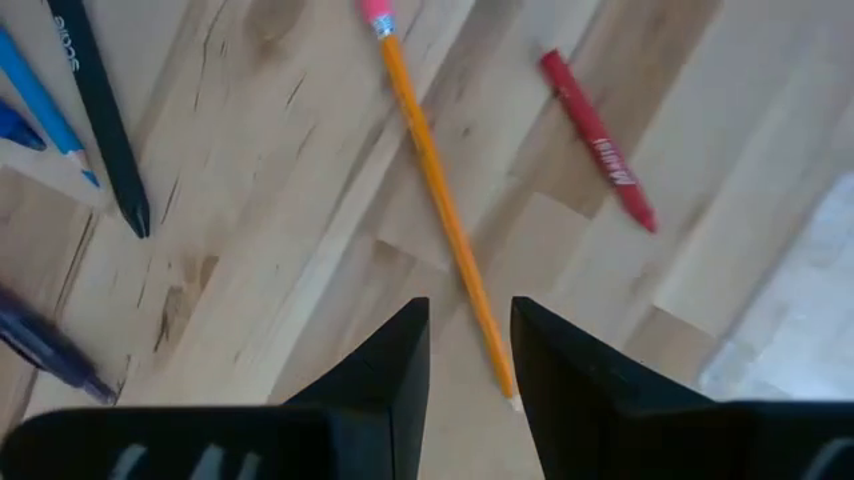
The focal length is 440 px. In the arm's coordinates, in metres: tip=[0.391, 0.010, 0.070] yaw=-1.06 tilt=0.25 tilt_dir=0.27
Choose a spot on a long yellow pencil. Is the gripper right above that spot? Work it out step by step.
Long yellow pencil: pixel (443, 202)
Spot straight below the gripper: (449, 262)
Gap right in the picture ~ -0.003 m
Gap up in the picture ~ 0.026 m
Picture right, in the arm's axes = (cos(yaw), sin(yaw)) = (cos(-1.06), sin(-1.06)) = (0.489, -0.872)
Picture up, in the arm's axes = (-sin(yaw), cos(yaw)) = (0.872, 0.489)
Move = gap right * picture right + gap up * picture up = -0.003 * (0.489, -0.872) + 0.026 * (0.872, 0.489) = (0.021, 0.015) m
New position = tip + move = (0.391, 0.010) + (0.021, 0.015) = (0.412, 0.025) m
Distance to move = sqrt(0.021**2 + 0.015**2) = 0.026 m
Lined up (within 0.02 m)? 0.026 >= 0.02, so no
